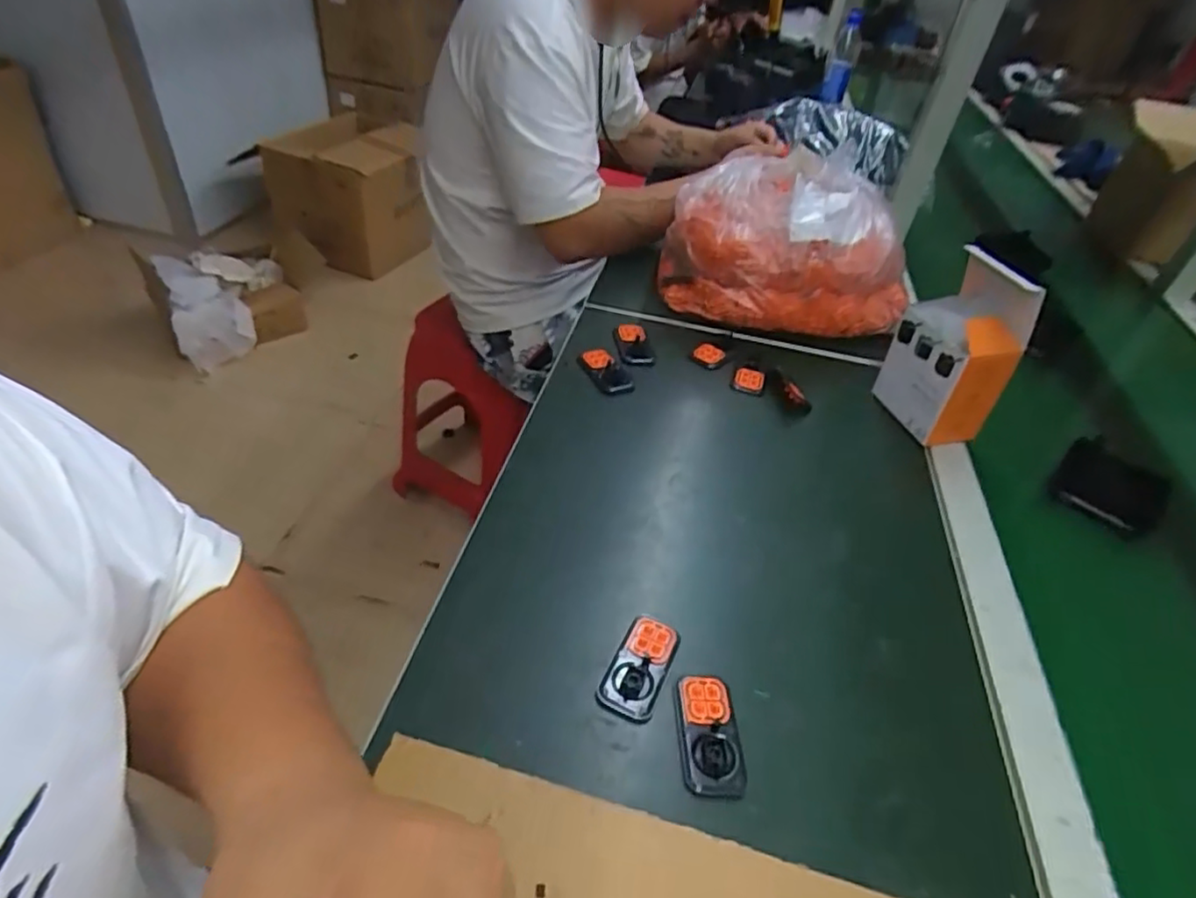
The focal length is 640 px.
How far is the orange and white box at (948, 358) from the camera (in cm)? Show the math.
Edge pixels: (1006, 265), (906, 430)
Actual size ~ 18.9 cm
Apparent size = sqrt((1006 - 906)**2 + (430 - 265)**2) = 193 px
Depth = focal length * actual size / apparent size = 640 * 18.9 / 193 = 62.7 cm
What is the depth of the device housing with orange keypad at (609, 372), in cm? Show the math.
Edge pixels: (590, 349), (622, 394)
Actual size ~ 6.0 cm
Apparent size = sqrt((622 - 590)**2 + (394 - 349)**2) = 55 px
Depth = focal length * actual size / apparent size = 640 * 6.0 / 55 = 69.8 cm
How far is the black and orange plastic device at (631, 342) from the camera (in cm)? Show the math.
Edge pixels: (624, 322), (641, 366)
Actual size ~ 5.4 cm
Apparent size = sqrt((641 - 624)**2 + (366 - 322)**2) = 47 px
Depth = focal length * actual size / apparent size = 640 * 5.4 / 47 = 73.5 cm
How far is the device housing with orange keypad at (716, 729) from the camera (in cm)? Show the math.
Edge pixels: (702, 676), (717, 798)
Actual size ~ 7.8 cm
Apparent size = sqrt((717 - 702)**2 + (798 - 676)**2) = 123 px
Depth = focal length * actual size / apparent size = 640 * 7.8 / 123 = 40.6 cm
